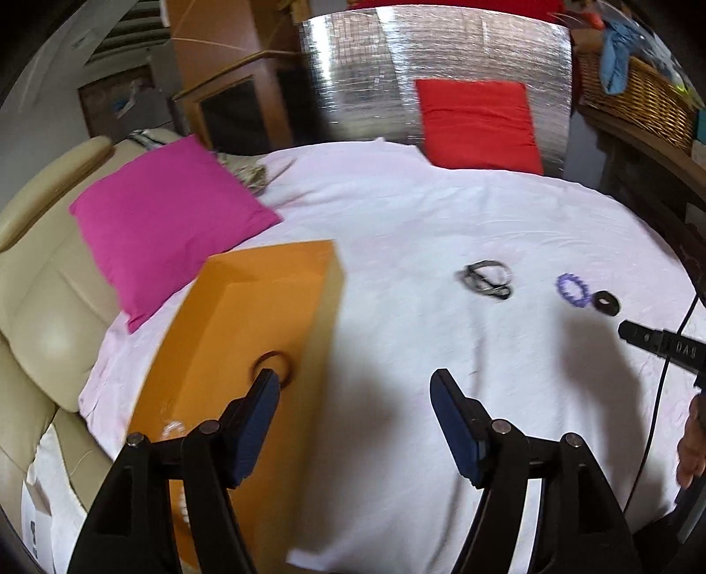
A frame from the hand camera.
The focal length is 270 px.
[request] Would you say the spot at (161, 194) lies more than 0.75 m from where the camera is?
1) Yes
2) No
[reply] 2) No
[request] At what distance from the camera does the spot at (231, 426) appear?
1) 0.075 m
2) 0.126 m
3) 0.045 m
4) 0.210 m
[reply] 1) 0.075 m
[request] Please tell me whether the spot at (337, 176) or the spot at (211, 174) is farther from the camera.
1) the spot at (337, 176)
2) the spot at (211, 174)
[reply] 1) the spot at (337, 176)
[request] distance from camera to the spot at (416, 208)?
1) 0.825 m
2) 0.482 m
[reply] 2) 0.482 m
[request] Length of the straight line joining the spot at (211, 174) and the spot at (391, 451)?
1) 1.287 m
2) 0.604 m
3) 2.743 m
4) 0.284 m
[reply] 2) 0.604 m
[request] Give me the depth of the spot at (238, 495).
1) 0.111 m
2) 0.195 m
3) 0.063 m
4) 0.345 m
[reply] 2) 0.195 m
